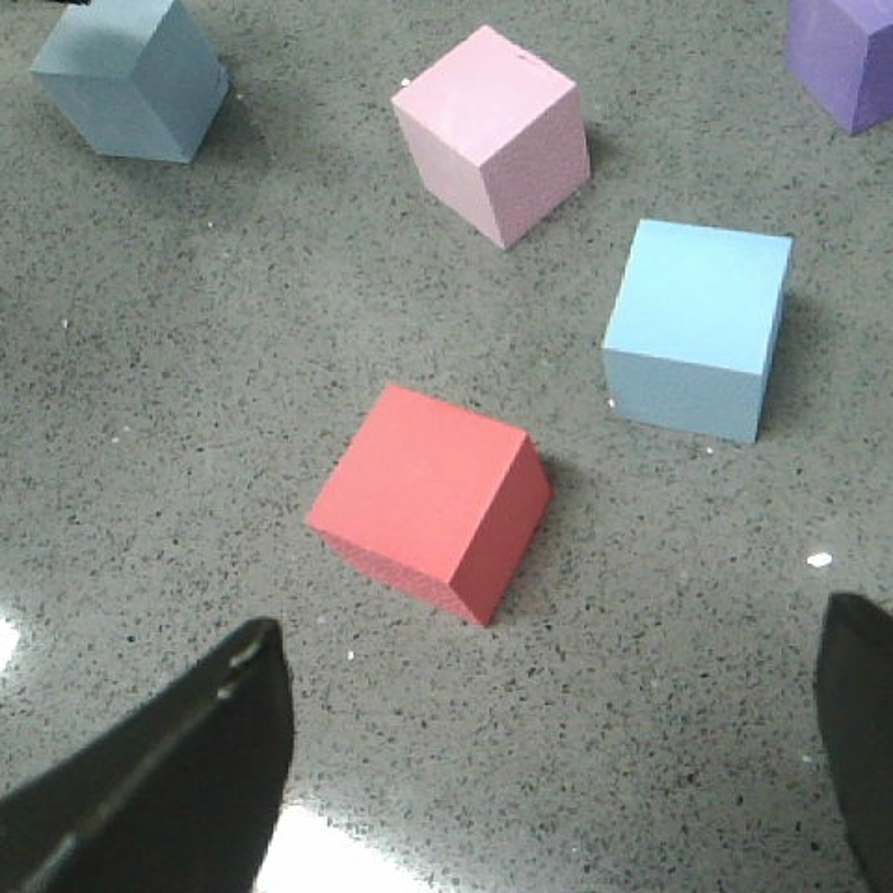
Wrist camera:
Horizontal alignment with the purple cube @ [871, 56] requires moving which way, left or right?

My answer: right.

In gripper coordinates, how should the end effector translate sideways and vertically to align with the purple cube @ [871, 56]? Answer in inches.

Shift 5.3 inches right and 3.1 inches up.

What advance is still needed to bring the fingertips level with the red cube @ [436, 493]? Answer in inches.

Estimated 7.7 inches.

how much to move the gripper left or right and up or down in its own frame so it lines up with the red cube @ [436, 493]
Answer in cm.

You'd move 4.3 centimetres left and 6.5 centimetres down.

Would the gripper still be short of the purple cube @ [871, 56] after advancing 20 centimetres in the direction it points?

yes

